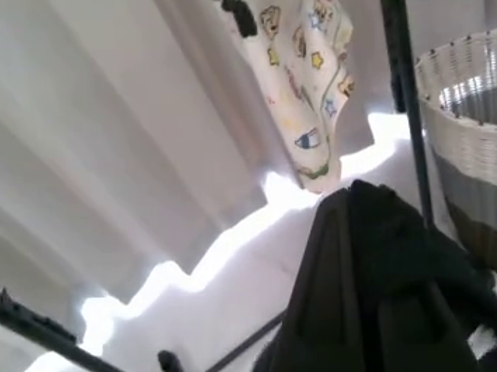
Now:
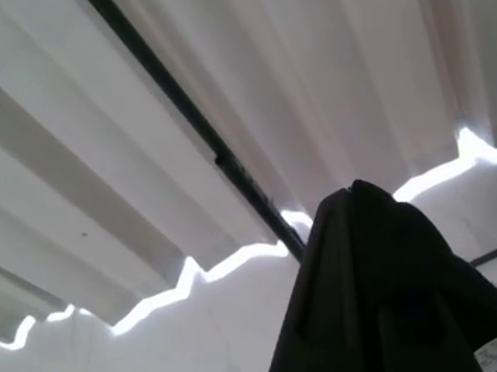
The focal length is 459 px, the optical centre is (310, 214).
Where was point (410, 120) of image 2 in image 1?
[204, 172]
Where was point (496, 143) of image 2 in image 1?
[299, 183]
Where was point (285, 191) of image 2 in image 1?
[76, 275]
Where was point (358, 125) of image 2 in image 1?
[146, 186]
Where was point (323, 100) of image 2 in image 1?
[95, 164]
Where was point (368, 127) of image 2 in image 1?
[158, 185]
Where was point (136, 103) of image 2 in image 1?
out of view
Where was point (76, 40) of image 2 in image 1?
out of view
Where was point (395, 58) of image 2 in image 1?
[168, 110]
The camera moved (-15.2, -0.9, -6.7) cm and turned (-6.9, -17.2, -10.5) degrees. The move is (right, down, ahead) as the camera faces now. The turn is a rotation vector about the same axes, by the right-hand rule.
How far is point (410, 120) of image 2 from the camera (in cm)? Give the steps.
In image 1: (204, 172)
Lens distortion: small
Corrected for the turn = (204, 172) rotated by (6.9, 17.2, 10.5) degrees = (357, 111)
Parallax in x = 357 - 410 = -53 px
Pixels from centre = 357 - 310 = 47 px
Depth = (focal length * move right - pixels from centre * move ahead) / parallax = (459 * (-15.2) - 47 * (-6.7)) / (-53) = (-6976.8 - (-314.9)) / (-53) = -6661.9 / (-53) = 125.7 cm
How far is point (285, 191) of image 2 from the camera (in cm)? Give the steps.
In image 1: (76, 275)
Lens distortion: small
Corrected for the turn = (76, 275) rotated by (6.9, 17.2, 10.5) degrees = (229, 189)
Parallax in x = 229 - 285 = -56 px
Pixels from centre = 229 - 310 = -81 px
Depth = (focal length * move right - pixels from centre * move ahead) / parallax = (459 * (-15.2) - (-81) * (-6.7)) / (-56) = (-6976.8 - 542.7) / (-56) = -7519.5 / (-56) = 134.3 cm
